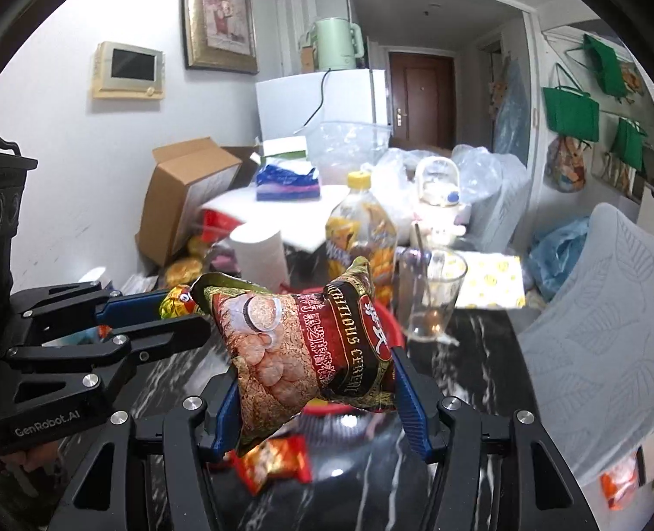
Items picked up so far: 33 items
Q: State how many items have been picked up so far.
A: 33 items
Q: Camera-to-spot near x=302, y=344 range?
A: Approximately 0.087m.
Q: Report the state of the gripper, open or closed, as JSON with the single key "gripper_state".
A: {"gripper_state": "closed"}
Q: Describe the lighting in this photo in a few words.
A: Bright and fairly even indoor lighting
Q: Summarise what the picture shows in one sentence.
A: A black gripper with blue pads holds a shiny brown and red snack packet above a cluttered dark marble-patterned table in a home, with a bottle of yellow liquid, a glass mug and a cardboard box behind it.
